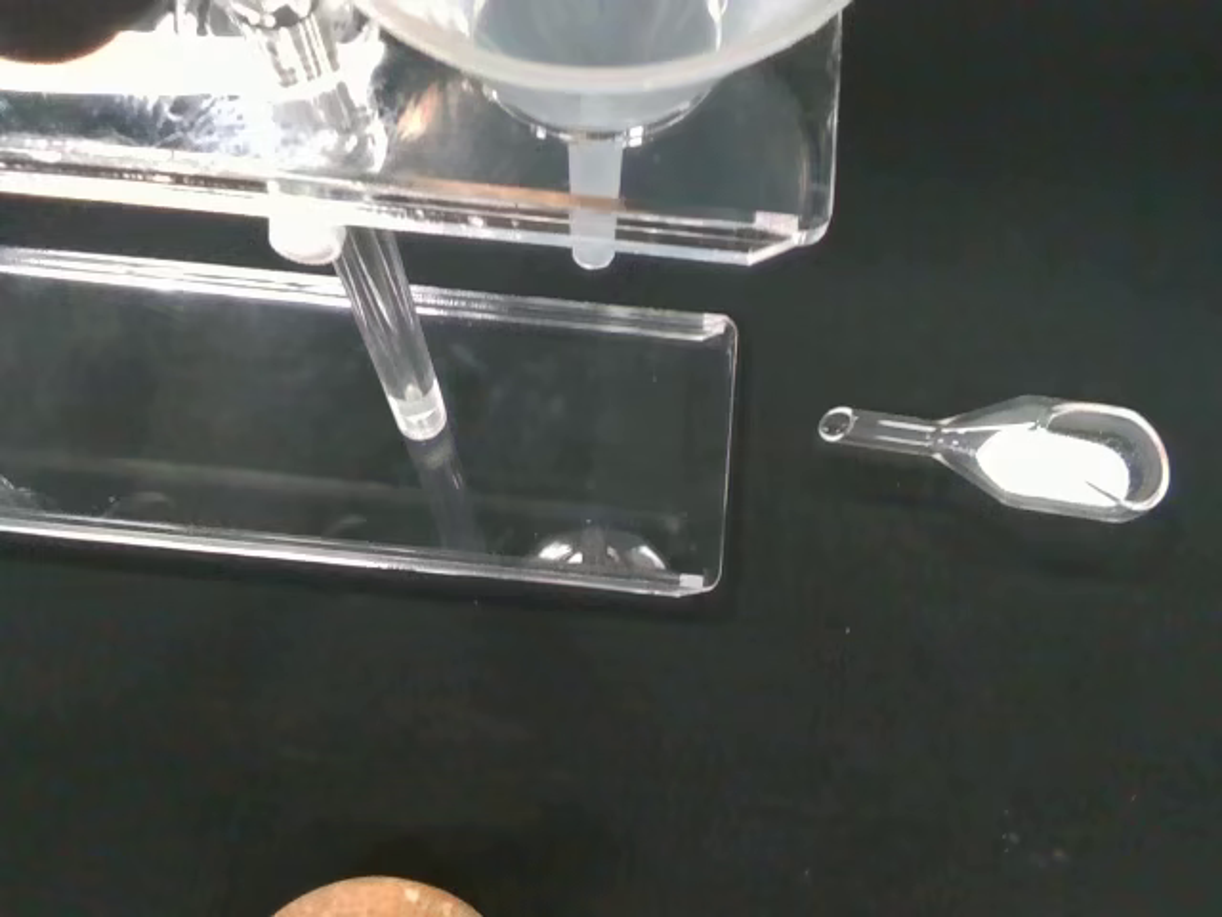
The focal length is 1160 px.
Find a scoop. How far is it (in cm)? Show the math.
Position in the image: (1033, 453)
Endpoints: (820, 422), (1170, 472)
Span in the image = sqrt((1170 - 820)**2 + (472 - 422)**2) = 354 px
Real span ~ 10.6 cm
Depth = focal length * real span / span in the image = 1160 * 10.6 / 354 = 34.7 cm
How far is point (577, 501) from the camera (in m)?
0.365
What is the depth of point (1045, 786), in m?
0.338
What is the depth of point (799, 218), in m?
0.194
